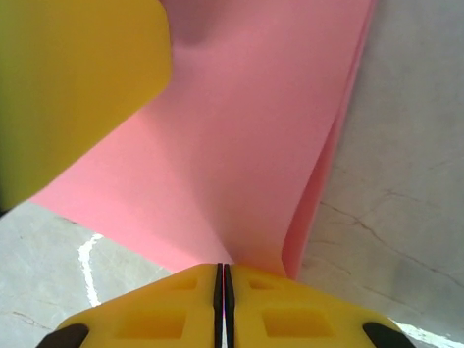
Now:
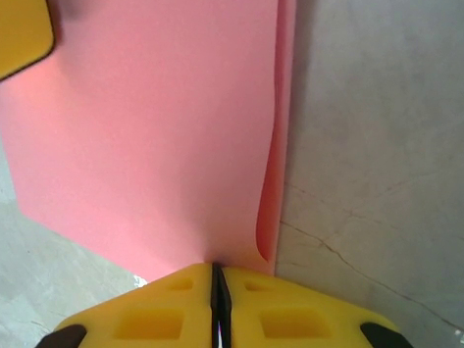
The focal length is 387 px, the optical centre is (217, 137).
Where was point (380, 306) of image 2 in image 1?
[406, 279]
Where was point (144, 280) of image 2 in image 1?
[157, 264]
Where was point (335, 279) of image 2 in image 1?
[366, 255]
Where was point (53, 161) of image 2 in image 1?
hidden
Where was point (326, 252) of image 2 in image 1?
[359, 229]
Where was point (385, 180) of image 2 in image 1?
[427, 161]
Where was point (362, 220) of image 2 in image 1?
[400, 198]
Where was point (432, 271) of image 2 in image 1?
[461, 244]
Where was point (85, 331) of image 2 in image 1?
on the gripper
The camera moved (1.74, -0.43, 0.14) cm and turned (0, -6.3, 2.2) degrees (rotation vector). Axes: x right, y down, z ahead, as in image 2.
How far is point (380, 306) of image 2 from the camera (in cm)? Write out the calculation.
Same point in image 1: (406, 279)
Lens distortion: small
Corrected for the turn = (406, 279) rotated by (0, 6.3, -2.2) degrees = (468, 279)
Shift in x = 468 - 380 = 88 px
Pixels from centre = 468 - 217 = 251 px
Depth = (focal length · move right - pixels from centre · move ahead) / shift = (387 · 1.74 - 251 · 0.14) / 88 = (673.38 - 35.14) / 88 = 638.24 / 88 = 7.3 cm
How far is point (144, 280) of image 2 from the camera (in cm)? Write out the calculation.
Same point in image 1: (157, 264)
Lens distortion: small
Corrected for the turn = (157, 264) rotated by (0, 6.3, -2.2) degrees = (205, 264)
Shift in x = 205 - 144 = 61 px
Pixels from centre = 205 - 217 = -12 px
Depth = (focal length · move right - pixels from centre · move ahead) / shift = (387 · 1.74 - (-12) · 0.14) / 61 = (673.38 - (-1.68)) / 61 = 675.06 / 61 = 11.1 cm
